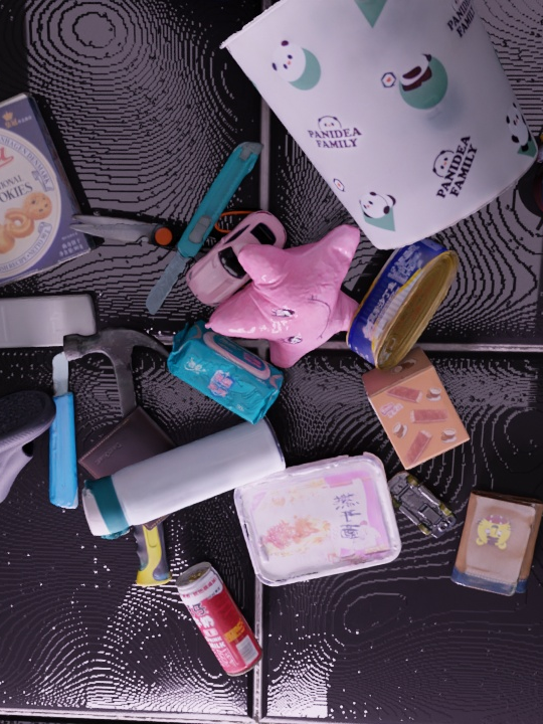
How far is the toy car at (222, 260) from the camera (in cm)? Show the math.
Edge pixels: (195, 297), (279, 220)
True size across the view ≈ 12.2 cm
Size in pixels = √((279 − 195)² + (297 − 220)²) = 114 px
Focal length ≈ 920 px
Distance = focal length × true size ÷ size in pixels = 920 × 12.2 ÷ 114 = 98.5 cm
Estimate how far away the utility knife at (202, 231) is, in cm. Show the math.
Edge pixels: (255, 142), (147, 311)
True size across the view ≈ 21.6 cm
Size in pixels = √((255 − 147)² + (311 − 142)²) = 201 px
Distance = focal length × true size ÷ size in pixels = 920 × 21.6 ÷ 201 = 98.9 cm
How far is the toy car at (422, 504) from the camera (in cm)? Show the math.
Edge pixels: (390, 478), (447, 531)
True size across the view ≈ 9.1 cm
Size in pixels = √((447 − 390)² + (531 − 478)²) = 78 px
Distance = focal length × true size ÷ size in pixels = 920 × 9.1 ÷ 78 = 107.3 cm
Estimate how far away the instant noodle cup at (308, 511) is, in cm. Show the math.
Edge pixels: (244, 537), (392, 504)
True size across the view ≈ 17.7 cm
Size in pixels = √((392 − 244)² + (537 − 504)²) = 152 px
Distance = focal length × true size ÷ size in pixels = 920 × 17.7 ÷ 152 = 107.1 cm
